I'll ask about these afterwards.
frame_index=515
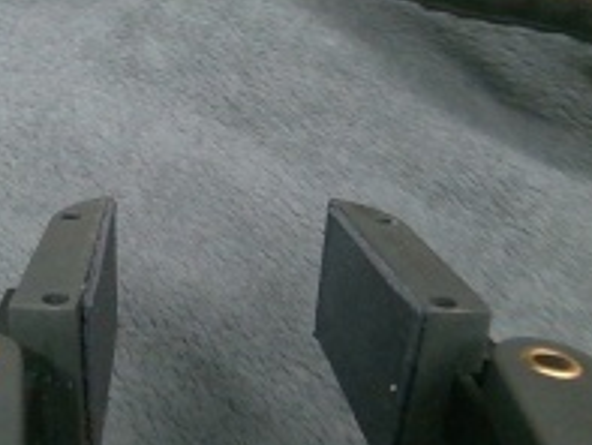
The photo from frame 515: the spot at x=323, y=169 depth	16.7 centimeters.
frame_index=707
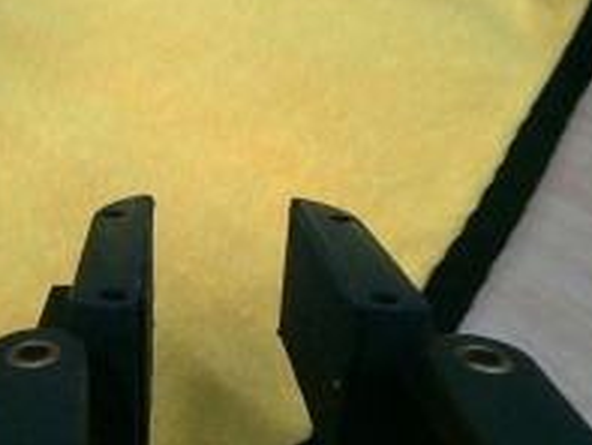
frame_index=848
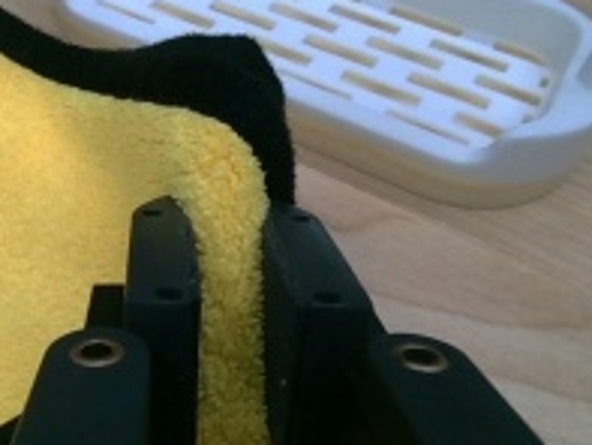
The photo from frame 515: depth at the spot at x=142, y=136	16.2 centimeters.
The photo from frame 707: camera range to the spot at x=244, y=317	12.9 centimeters.
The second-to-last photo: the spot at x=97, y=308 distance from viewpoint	7.0 centimeters.
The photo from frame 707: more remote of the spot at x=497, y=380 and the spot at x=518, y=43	The spot at x=518, y=43.
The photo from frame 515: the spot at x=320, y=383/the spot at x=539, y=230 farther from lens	The spot at x=539, y=230.
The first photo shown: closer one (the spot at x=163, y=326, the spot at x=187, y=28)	The spot at x=163, y=326.
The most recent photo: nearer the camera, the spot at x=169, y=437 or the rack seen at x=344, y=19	The spot at x=169, y=437.
